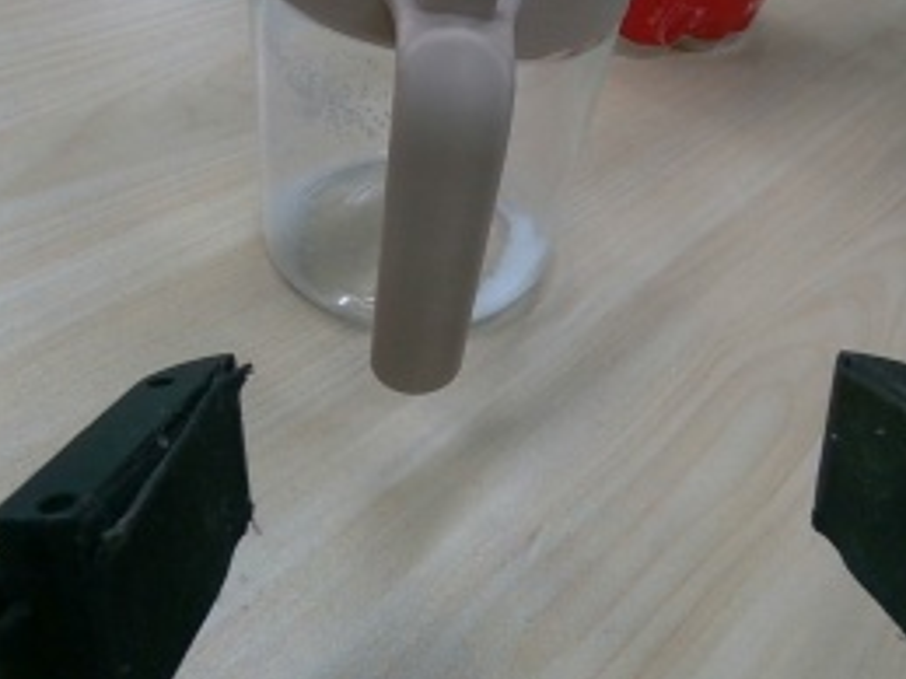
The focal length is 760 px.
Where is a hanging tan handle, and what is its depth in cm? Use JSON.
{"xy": [435, 183], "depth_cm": 11.9}
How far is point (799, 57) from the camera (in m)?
0.345
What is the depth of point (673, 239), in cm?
23.1
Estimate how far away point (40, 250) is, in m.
0.183
